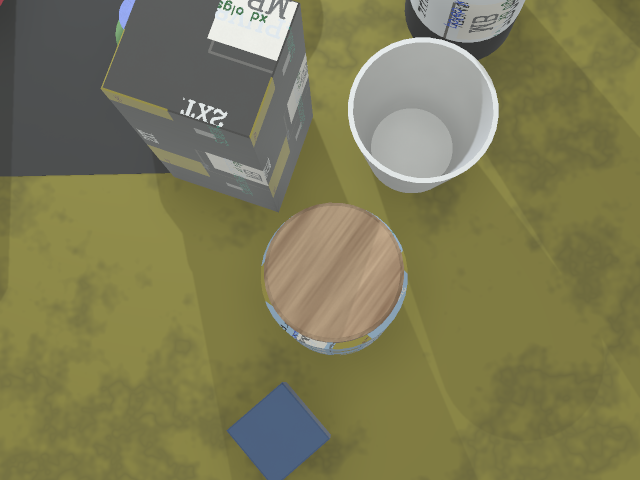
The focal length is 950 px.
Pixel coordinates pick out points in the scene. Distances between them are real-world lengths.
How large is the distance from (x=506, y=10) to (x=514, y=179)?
12.1 cm

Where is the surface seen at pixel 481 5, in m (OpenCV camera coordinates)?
(0.094, -0.136, 0.555)

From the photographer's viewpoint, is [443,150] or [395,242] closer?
[395,242]

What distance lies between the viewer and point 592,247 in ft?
2.084

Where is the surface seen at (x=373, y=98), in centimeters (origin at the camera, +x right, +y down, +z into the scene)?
(3.4, -8.9, 60.2)

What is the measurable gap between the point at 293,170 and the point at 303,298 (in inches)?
6.93

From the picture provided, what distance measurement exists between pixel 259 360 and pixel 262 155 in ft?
0.596

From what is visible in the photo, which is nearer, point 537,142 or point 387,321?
point 387,321

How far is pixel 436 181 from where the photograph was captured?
546 mm

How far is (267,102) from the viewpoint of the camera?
0.459 meters

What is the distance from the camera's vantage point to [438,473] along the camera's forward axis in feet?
2.022

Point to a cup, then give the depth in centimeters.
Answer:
(422, 113), 64.7 centimeters

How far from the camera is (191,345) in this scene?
24.89 inches

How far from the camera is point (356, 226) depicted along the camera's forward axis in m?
0.492

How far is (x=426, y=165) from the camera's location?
64.2 cm

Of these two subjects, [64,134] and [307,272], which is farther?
[64,134]

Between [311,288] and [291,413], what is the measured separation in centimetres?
12.3

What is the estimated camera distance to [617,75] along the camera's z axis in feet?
2.139

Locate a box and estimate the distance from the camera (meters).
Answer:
(217, 91), 0.450 meters
